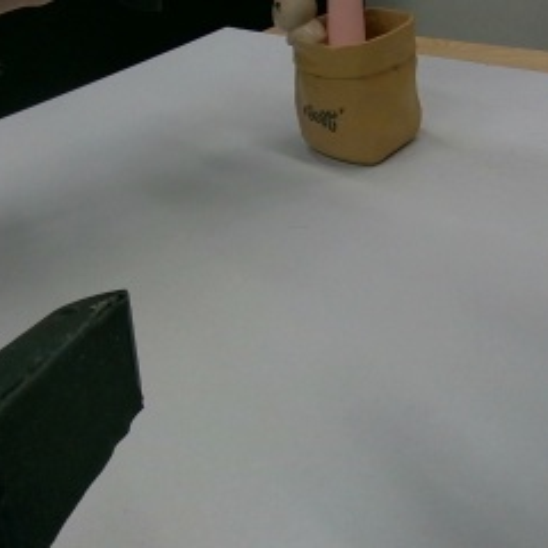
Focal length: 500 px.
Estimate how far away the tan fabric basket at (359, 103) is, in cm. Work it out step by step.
Actual size ≈ 7.7 cm
Opposite edges: (294, 92), (415, 83)
Apparent size = √((415 - 294)² + (92 - 83)²) = 121 px
Distance = focal length · actual size / apparent size = 500 · 7.7 / 121 = 31.8 cm
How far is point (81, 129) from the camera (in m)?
0.470
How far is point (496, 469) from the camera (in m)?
0.160
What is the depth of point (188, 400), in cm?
20.3
